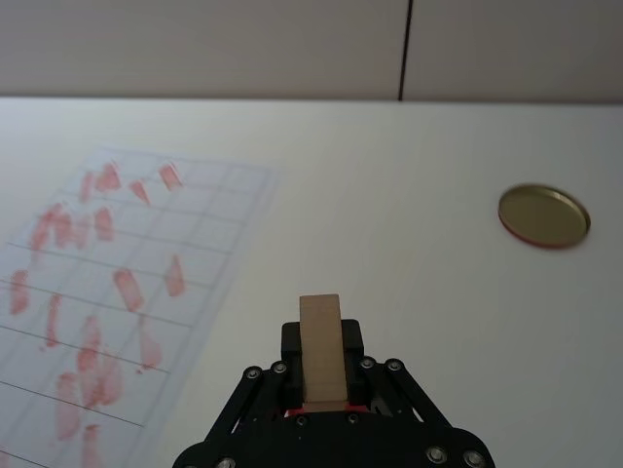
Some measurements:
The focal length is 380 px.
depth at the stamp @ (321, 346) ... 16 cm
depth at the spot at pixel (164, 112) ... 43 cm
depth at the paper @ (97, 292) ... 29 cm
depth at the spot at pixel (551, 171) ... 33 cm
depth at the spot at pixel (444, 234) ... 30 cm
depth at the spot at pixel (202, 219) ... 32 cm
